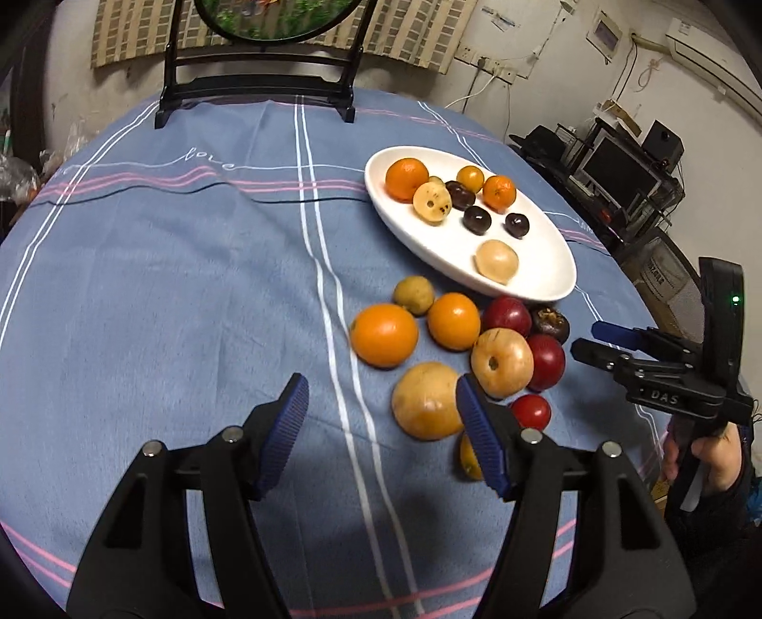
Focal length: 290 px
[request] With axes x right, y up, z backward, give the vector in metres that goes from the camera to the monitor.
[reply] [1.203, 0.768, -1.057]
